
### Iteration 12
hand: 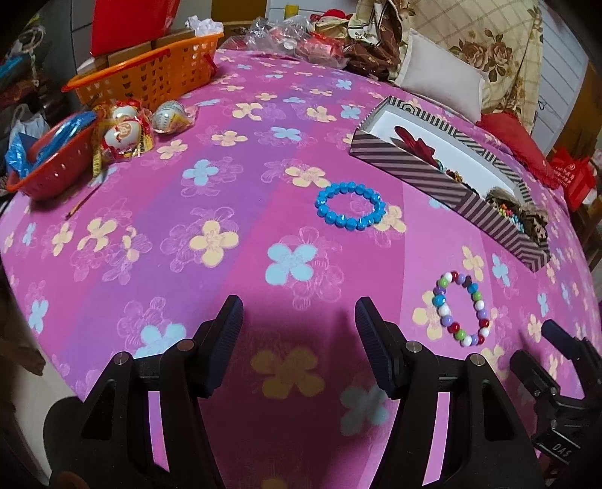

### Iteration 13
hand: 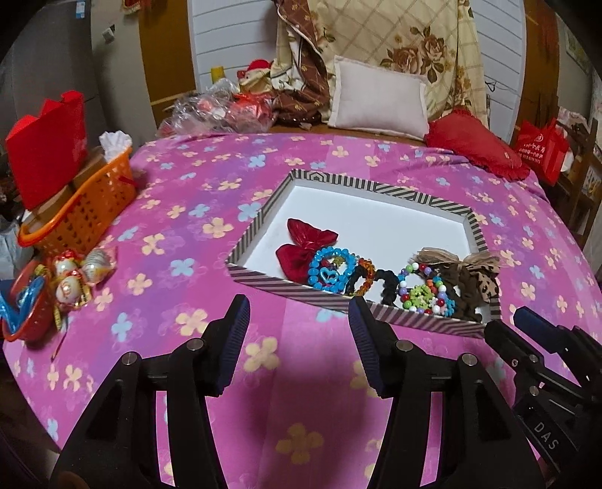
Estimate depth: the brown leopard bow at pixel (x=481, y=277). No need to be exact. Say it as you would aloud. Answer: Twenty-two centimetres
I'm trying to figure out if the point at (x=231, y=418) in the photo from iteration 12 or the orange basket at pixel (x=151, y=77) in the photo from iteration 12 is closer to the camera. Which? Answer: The point at (x=231, y=418) in the photo from iteration 12
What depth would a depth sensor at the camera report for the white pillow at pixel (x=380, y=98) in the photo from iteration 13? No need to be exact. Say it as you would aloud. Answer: Seventy-three centimetres
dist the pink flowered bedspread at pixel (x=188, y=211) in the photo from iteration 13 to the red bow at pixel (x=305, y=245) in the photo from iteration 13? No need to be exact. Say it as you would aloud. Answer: Twenty-four centimetres
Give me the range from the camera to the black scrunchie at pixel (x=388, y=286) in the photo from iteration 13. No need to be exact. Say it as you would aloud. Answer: Twenty-five centimetres
